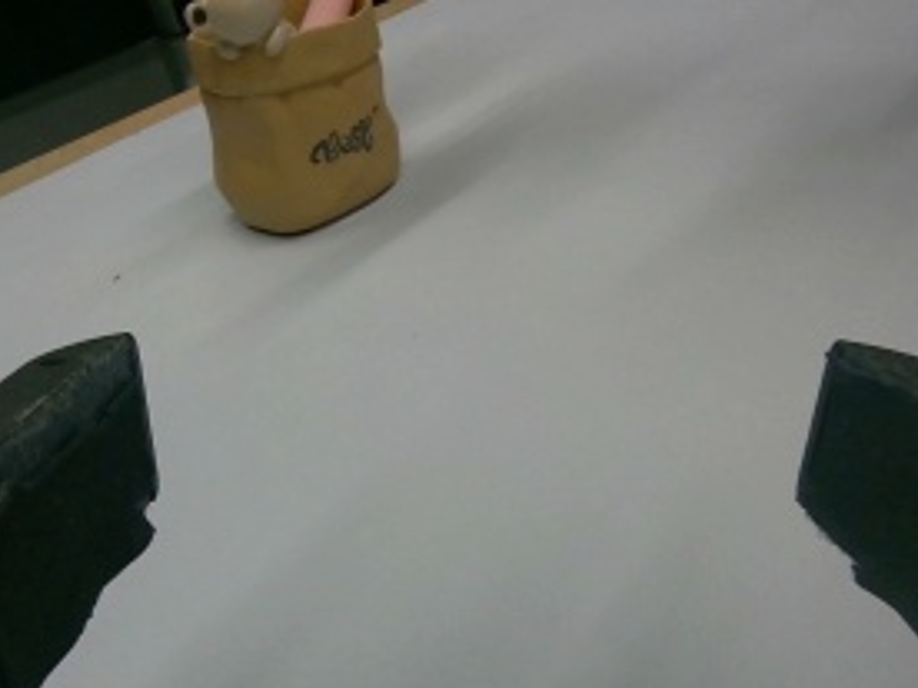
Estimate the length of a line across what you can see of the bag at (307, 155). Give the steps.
Real size ≈ 6.9 cm
Endpoints: (285, 46), (321, 222)
Apparent size = √((321 - 285)² + (222 - 46)²) = 180 px
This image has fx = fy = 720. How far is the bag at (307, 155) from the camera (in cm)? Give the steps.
Depth = focal length × real size / apparent size = 720 × 6.9 / 180 = 27.6 cm
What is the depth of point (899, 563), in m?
0.08
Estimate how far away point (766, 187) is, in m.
0.29
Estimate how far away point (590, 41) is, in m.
0.45
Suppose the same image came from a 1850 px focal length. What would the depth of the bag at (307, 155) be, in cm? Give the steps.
Depth = focal length × real size / apparent size = 1850 × 6.9 / 180 = 70.9 cm
